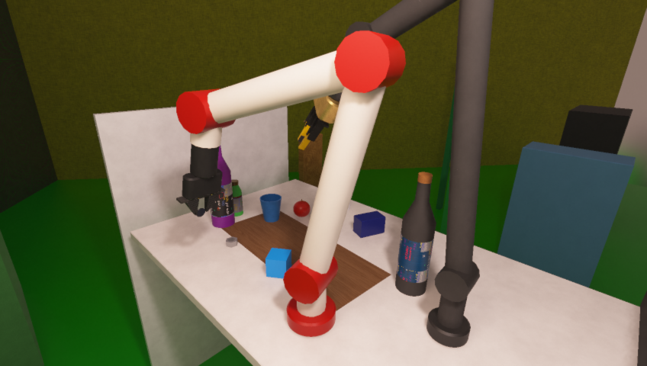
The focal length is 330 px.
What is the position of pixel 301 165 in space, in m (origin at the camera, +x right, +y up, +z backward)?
(-0.157, 0.129, -2.358)

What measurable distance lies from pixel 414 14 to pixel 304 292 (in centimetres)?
54.0

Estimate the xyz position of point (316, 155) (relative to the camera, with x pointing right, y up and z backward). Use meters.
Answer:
(-0.054, 0.206, -2.417)

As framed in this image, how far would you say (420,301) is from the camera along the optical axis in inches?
30.56

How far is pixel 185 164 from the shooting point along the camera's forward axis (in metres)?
1.20

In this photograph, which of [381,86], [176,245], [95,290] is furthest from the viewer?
[95,290]

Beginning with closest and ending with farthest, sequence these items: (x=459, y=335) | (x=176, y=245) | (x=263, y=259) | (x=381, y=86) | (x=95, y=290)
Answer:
1. (x=381, y=86)
2. (x=459, y=335)
3. (x=263, y=259)
4. (x=176, y=245)
5. (x=95, y=290)

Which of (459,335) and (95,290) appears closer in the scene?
(459,335)

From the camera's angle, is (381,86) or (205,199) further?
(205,199)

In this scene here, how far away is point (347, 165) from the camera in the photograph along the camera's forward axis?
1.732 feet

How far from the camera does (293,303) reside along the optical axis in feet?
2.33

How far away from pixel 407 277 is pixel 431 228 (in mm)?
139

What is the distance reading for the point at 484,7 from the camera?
47.8 centimetres

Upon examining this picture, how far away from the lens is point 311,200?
4.338 ft

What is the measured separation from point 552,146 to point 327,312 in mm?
2041

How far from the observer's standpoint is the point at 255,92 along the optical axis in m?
0.56

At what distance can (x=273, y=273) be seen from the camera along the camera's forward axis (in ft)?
2.77

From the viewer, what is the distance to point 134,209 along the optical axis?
111.3cm

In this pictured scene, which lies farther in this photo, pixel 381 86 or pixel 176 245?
pixel 176 245

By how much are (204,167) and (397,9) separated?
19.03 inches

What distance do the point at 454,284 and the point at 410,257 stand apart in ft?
0.52

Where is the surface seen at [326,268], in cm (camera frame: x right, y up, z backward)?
(0.5, -16.6, -63.8)

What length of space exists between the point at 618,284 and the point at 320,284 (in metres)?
2.45
